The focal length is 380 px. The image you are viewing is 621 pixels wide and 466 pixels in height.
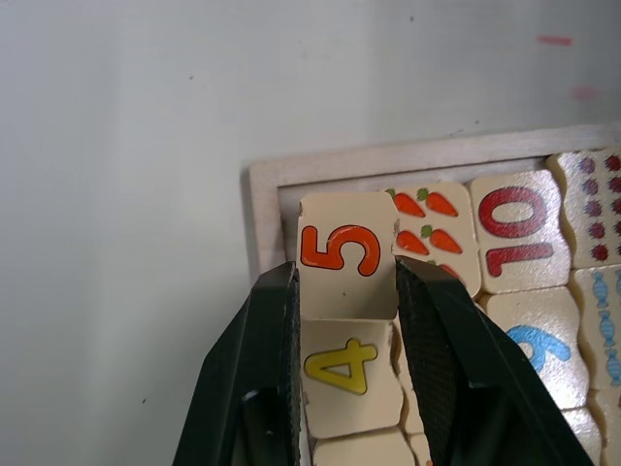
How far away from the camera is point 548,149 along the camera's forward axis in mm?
119

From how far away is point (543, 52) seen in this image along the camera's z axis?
0.403 ft

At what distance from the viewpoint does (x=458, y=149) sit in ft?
0.387

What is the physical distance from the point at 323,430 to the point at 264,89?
4.10 inches

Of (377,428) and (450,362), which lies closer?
(450,362)

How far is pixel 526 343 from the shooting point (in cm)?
11.1

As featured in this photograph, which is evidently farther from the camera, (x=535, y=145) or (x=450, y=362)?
(x=535, y=145)

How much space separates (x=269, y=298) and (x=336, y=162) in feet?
0.183

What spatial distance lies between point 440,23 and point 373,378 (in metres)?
0.114

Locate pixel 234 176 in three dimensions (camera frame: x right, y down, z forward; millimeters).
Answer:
(-24, -17, 117)

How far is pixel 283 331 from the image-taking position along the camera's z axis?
6.8cm

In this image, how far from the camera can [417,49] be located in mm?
122

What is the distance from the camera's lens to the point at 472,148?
4.64 inches

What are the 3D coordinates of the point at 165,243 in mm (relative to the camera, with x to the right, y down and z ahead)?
(-45, 3, 115)

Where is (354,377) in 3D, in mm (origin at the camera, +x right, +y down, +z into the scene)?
(12, 42, 110)

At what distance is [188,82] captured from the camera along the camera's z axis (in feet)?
0.389

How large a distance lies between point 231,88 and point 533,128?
3.82 inches

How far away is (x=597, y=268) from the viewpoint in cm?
11.4

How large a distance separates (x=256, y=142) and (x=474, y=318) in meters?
0.081

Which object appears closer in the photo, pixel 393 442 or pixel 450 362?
pixel 450 362

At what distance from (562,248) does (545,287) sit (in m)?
0.013
